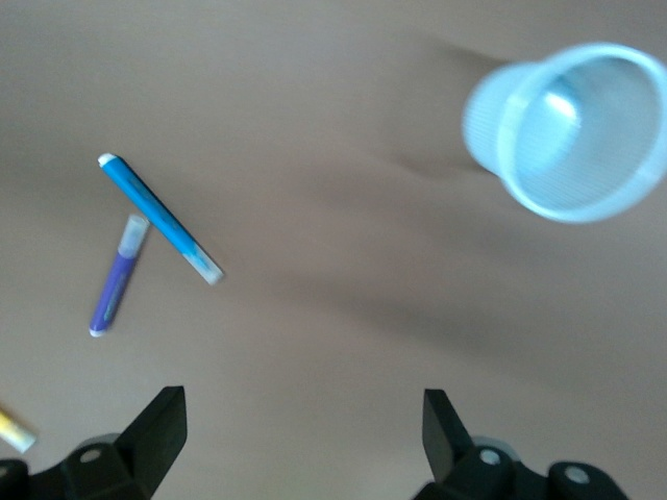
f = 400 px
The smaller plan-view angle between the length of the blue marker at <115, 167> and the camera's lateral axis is 54°.
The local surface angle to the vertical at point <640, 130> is 3°.
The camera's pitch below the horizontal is 68°.
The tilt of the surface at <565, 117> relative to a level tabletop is 6°.
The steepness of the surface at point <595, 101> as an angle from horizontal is 90°.
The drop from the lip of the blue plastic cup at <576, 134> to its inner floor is 8 centimeters.
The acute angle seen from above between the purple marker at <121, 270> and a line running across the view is 61°.
